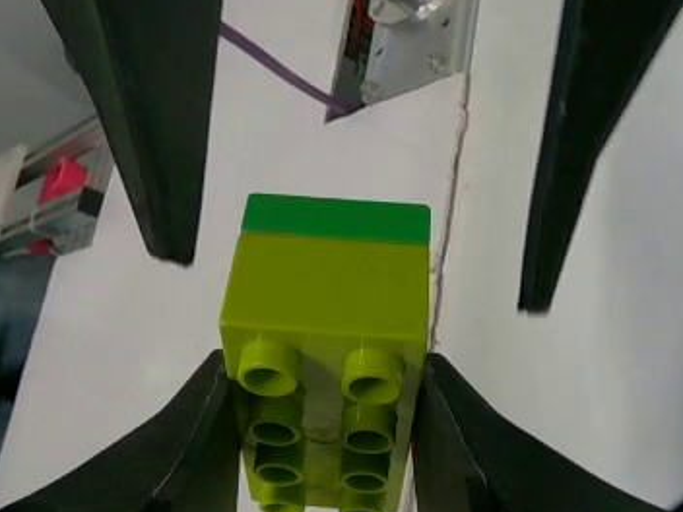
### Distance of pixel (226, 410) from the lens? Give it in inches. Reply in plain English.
From the viewpoint of this photo, pixel (226, 410) is 4.6 inches away.

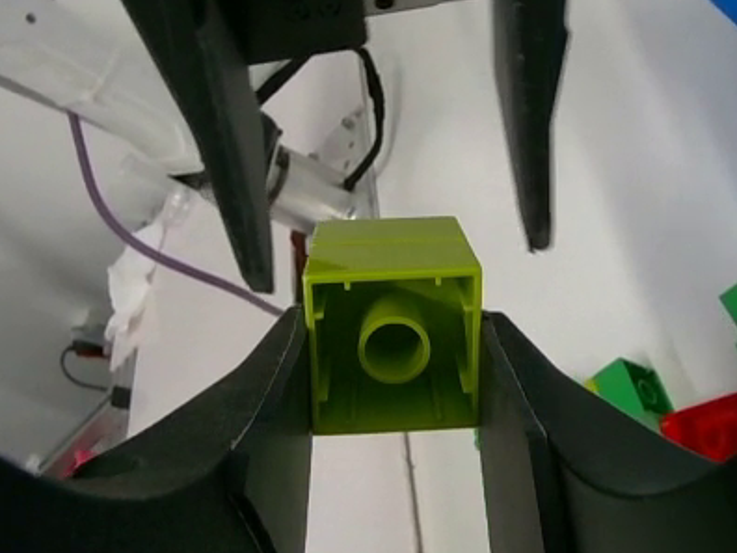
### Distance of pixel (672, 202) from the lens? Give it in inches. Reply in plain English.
From the viewpoint of this photo, pixel (672, 202) is 15.8 inches away.

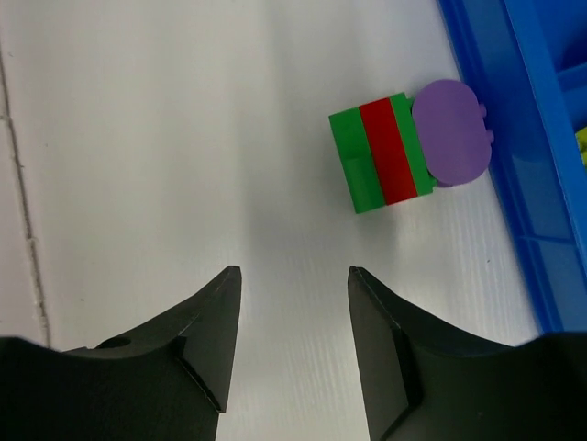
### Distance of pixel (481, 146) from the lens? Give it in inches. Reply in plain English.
From the viewpoint of this photo, pixel (481, 146) is 8.3 inches away.

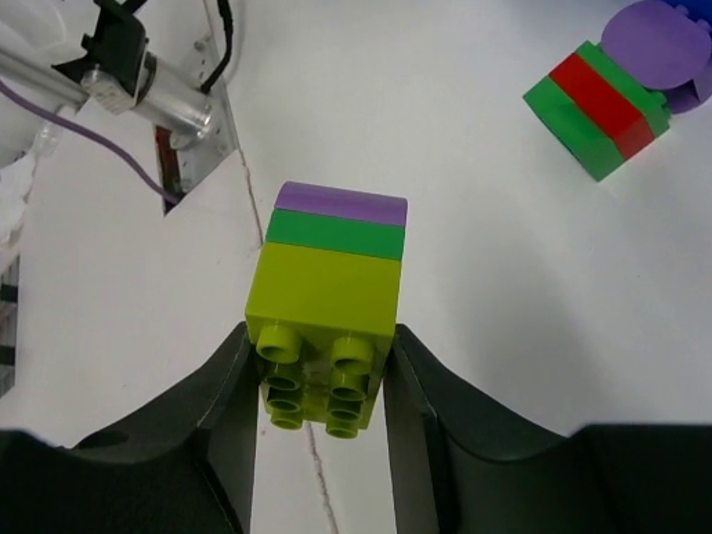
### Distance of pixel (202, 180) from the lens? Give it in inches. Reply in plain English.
From the viewpoint of this photo, pixel (202, 180) is 23.1 inches away.

